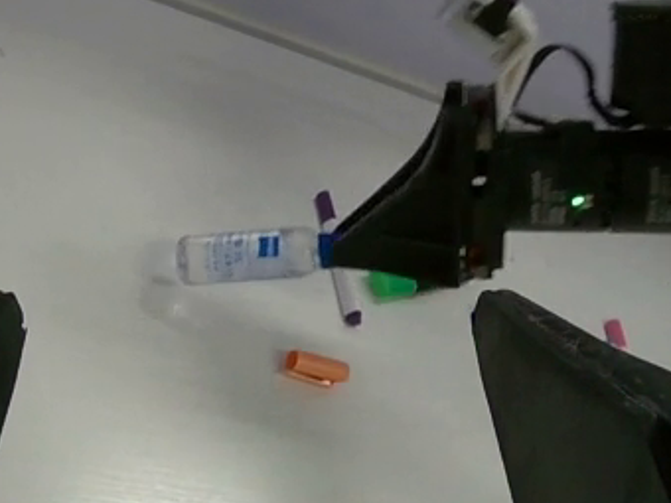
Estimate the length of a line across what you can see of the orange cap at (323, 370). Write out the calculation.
True size ≈ 4.3 cm
Edge pixels: (287, 361), (348, 377)
Size in pixels = √((348 − 287)² + (377 − 361)²) = 63 px
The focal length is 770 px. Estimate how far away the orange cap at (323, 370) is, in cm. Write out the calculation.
Distance from the camera = focal length × true size ÷ size in pixels = 770 × 4.3 ÷ 63 = 52.6 cm
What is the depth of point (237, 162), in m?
0.618
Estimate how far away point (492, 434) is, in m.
0.549
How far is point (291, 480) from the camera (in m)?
0.462
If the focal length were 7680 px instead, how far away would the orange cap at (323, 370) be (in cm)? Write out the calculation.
Distance from the camera = focal length × true size ÷ size in pixels = 7680 × 4.3 ÷ 63 = 524.2 cm
